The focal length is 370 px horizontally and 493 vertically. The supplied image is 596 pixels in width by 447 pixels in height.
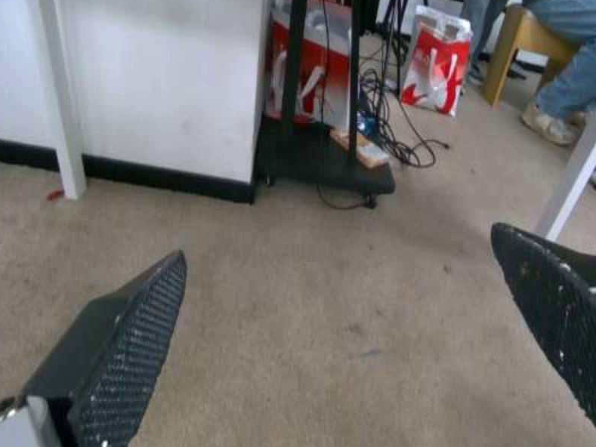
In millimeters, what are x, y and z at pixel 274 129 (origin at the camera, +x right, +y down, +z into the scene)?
(-73, -222, 1162)

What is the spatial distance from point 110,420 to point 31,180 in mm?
1066

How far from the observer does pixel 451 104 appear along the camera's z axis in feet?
5.763

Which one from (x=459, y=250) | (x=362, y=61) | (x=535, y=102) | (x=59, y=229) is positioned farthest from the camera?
(x=362, y=61)

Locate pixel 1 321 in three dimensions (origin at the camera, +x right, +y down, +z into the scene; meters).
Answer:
(-0.526, 0.130, 0.657)

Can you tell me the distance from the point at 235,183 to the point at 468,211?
759mm

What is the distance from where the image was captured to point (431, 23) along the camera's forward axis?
176.6 centimetres

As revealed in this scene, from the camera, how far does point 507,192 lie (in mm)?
1335

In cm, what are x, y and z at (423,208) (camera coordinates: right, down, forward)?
(39.9, -3.6, 115.7)

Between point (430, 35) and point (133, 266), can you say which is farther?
point (430, 35)

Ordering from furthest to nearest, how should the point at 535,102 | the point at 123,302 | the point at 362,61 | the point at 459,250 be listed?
the point at 362,61
the point at 535,102
the point at 459,250
the point at 123,302

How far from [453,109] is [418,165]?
59.8 cm

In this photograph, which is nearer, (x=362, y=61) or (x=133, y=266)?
(x=133, y=266)

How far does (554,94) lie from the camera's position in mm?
1773

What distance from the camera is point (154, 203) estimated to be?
0.948 meters

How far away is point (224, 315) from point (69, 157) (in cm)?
47.9

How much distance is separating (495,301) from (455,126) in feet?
3.135

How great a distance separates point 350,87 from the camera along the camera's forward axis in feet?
3.302

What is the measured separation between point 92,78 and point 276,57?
48.6 centimetres

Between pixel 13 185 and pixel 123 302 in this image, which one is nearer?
pixel 123 302

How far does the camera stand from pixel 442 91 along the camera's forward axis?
171.9 cm

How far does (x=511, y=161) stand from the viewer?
1552 mm

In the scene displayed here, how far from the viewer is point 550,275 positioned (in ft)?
0.297
